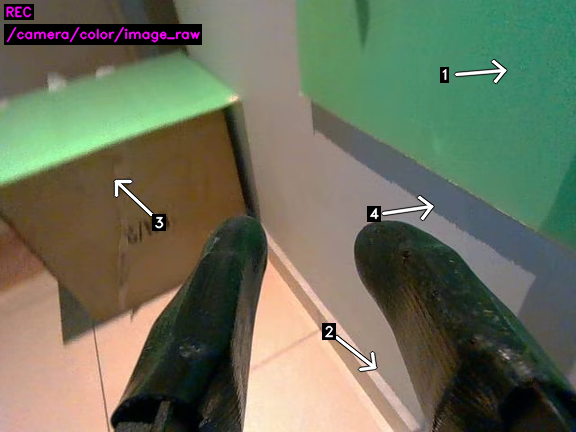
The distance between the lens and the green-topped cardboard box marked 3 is 79.0 cm.
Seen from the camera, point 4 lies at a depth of 35.0 cm.
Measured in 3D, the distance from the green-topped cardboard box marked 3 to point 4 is 67.6 cm.
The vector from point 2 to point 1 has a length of 61.9 cm.
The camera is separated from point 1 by 22.6 cm.
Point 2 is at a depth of 70.6 cm.
